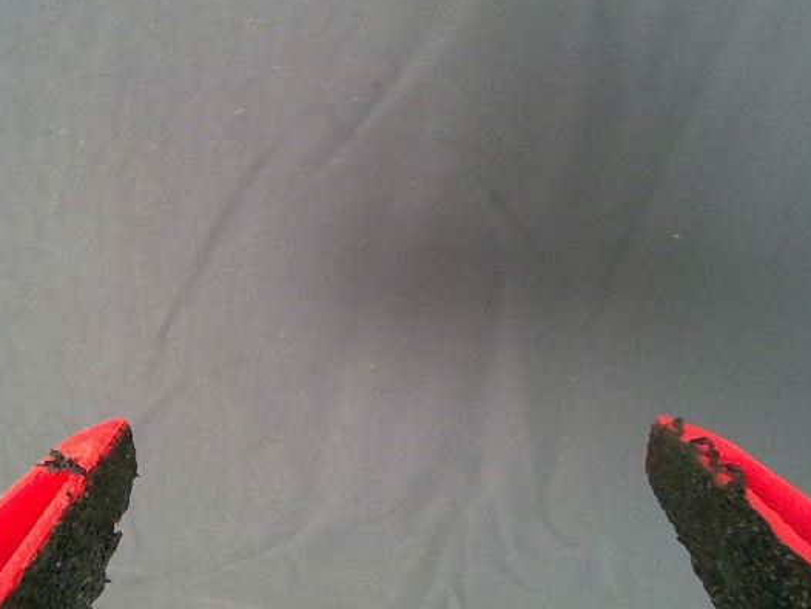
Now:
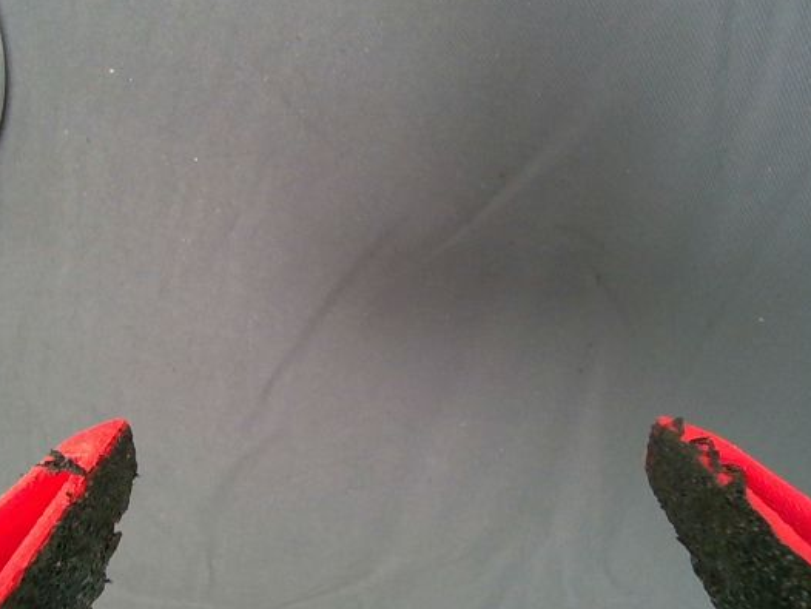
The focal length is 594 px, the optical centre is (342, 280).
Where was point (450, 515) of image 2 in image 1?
[373, 466]
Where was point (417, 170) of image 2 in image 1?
[284, 84]
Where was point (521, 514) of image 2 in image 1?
[447, 462]
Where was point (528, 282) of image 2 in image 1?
[419, 205]
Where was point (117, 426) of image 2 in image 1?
on the gripper
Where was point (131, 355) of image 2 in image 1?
[18, 304]
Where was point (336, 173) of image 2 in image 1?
[200, 93]
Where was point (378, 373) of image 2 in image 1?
[275, 314]
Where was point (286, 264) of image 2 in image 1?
[161, 197]
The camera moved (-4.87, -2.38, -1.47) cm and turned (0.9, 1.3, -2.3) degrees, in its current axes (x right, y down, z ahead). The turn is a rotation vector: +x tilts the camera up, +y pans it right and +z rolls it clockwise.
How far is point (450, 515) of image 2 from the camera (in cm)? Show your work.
In image 1: (373, 466)
Lens distortion: small
Without the rotation = (373, 466) rotated by (-0.9, -1.3, 2.3) degrees = (352, 477)
Disparity in x = 352 - 450 = -98 px
Pixels from centre = 352 - 342 = 10 px
Depth = (focal length * move right - pixels from centre * move ahead) / disparity = (594 * (-4.87) - 10 * (-1.47)) / (-98) = (-2892.78 - (-14.7)) / (-98) = -2878.08 / (-98) = 29.4 cm
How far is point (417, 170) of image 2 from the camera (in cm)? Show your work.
In image 1: (284, 84)
Lens distortion: small
Without the rotation = (284, 84) rotated by (-0.9, -1.3, 2.3) degrees = (278, 91)
Disparity in x = 278 - 417 = -139 px
Pixels from centre = 278 - 342 = -64 px
Depth = (focal length * move right - pixels from centre * move ahead) / disparity = (594 * (-4.87) - (-64) * (-1.47)) / (-139) = (-2892.78 - 94.08) / (-139) = -2986.86 / (-139) = 21.5 cm
